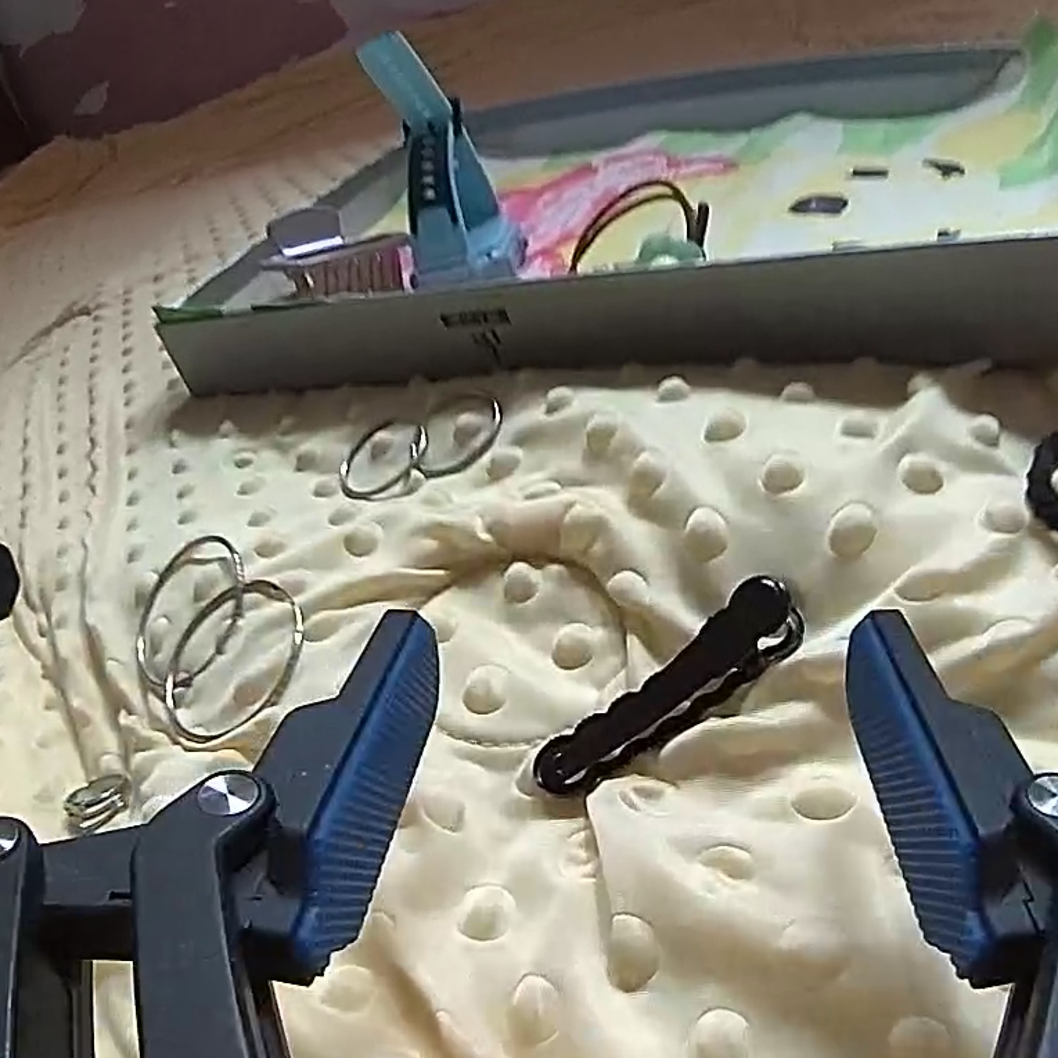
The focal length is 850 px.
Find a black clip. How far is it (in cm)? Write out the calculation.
Pixel: (762, 623)
Edge pixels: (541, 787), (793, 598)
Span in the image = sqrt((793 - 541)^2 + (787 - 598)^2) = 315 px
Actual span ≈ 5.7 cm
Depth = focal length * actual span / span in the image = 850 * 5.7 / 315 = 15.4 cm
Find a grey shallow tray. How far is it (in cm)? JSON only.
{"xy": [1015, 298], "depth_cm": 19.0}
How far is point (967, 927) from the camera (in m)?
0.065
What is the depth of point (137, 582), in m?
0.216
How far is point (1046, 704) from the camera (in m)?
0.126
